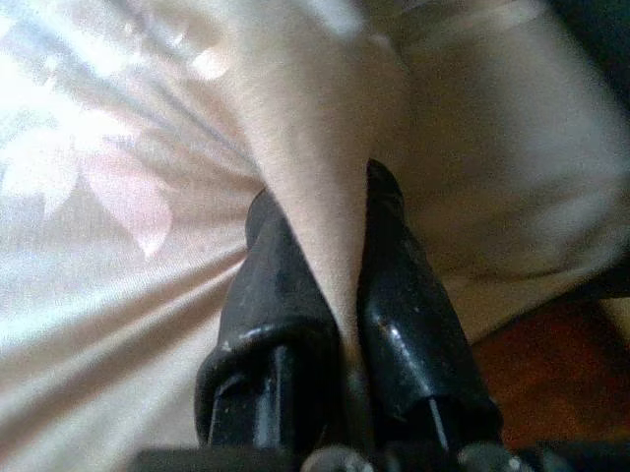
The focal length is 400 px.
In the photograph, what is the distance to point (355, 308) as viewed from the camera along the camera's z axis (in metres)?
0.058

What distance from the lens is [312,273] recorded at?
0.058 metres

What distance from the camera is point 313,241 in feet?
0.193

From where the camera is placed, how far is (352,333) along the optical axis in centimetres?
5.8

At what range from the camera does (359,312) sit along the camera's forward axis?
58 millimetres
